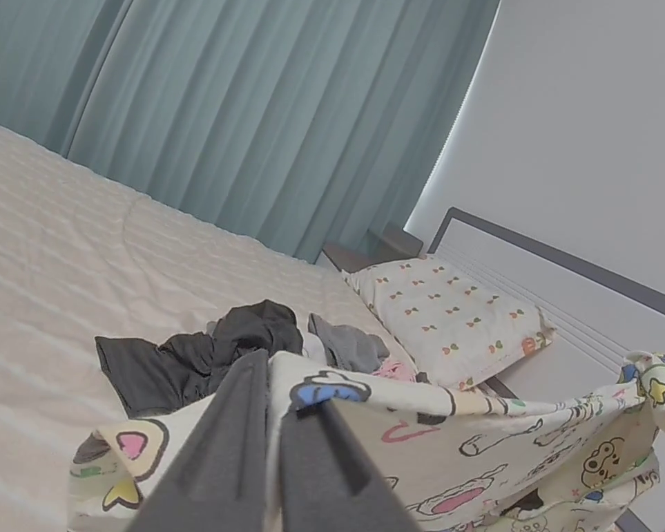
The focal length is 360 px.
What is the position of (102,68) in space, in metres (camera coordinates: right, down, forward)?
(-0.967, -0.802, 1.146)

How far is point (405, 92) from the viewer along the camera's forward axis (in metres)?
1.63

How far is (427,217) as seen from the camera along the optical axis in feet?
5.73

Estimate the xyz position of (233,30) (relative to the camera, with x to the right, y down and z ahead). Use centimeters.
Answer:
(-40.4, -99.4, 126.4)

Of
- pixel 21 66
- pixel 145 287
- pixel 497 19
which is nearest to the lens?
pixel 145 287

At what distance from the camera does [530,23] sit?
1.34 metres

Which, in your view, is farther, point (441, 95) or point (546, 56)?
point (441, 95)

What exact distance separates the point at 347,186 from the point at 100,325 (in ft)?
4.63

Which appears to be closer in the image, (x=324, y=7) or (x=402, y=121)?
(x=324, y=7)

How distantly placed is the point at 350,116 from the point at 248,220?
0.68 metres

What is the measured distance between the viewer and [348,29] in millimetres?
1387

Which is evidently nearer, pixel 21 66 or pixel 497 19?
pixel 21 66

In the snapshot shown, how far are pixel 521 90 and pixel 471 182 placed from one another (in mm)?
462

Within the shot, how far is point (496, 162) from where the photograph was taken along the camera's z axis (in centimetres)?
141.7

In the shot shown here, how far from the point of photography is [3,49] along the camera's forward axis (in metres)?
0.96

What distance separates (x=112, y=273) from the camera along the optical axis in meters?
0.64

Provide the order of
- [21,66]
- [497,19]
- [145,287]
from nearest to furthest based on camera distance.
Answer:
[145,287]
[21,66]
[497,19]

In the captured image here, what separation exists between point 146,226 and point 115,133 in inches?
26.55

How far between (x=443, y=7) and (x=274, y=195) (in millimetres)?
1304

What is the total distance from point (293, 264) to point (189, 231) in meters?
0.41

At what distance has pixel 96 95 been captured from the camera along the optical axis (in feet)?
3.88

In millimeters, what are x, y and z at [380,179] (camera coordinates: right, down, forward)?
(249, -432, 1799)

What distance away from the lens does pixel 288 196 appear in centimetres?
162.8
